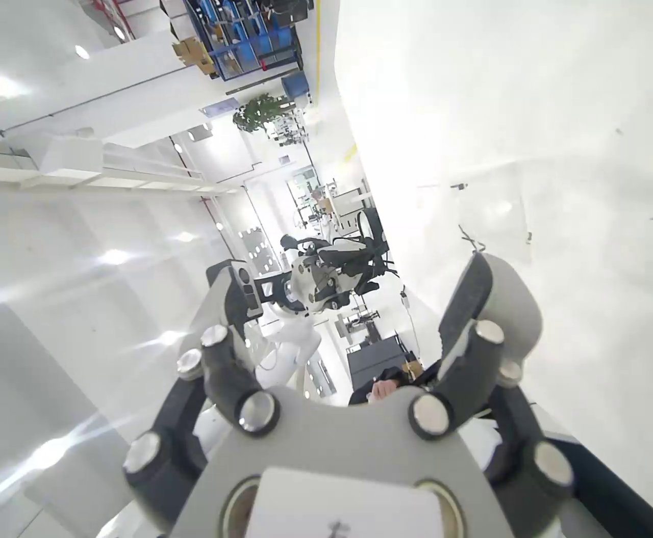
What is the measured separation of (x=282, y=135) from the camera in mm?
5768

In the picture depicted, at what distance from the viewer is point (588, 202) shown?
13.4 centimetres

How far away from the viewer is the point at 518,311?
0.257 feet

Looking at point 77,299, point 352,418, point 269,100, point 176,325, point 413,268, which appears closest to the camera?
point 352,418

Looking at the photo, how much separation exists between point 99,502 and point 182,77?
21.379 ft

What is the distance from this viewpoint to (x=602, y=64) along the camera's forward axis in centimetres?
10.7

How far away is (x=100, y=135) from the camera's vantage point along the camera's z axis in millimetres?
3840

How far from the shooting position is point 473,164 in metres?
0.213

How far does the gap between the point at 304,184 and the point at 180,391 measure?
6242 millimetres

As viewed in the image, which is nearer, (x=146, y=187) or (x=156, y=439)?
(x=156, y=439)

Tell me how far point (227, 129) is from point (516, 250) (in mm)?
6984

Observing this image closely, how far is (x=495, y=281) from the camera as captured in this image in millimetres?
81

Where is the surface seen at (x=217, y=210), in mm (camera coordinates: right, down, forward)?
(-3487, -1119, 6142)

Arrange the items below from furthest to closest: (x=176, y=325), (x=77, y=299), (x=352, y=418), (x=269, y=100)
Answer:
1. (x=269, y=100)
2. (x=176, y=325)
3. (x=77, y=299)
4. (x=352, y=418)

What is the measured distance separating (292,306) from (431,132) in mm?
282

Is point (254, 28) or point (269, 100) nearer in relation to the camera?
point (254, 28)

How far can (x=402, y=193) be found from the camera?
15.98 inches

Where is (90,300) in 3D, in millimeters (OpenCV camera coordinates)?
(-3916, 752, 3485)

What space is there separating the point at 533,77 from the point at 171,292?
572.9 cm

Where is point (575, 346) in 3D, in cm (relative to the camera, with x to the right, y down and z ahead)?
(17.6, 7.3, 17.5)

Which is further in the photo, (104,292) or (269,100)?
(269,100)

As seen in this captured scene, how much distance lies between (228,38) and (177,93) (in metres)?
1.377

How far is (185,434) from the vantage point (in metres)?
0.069
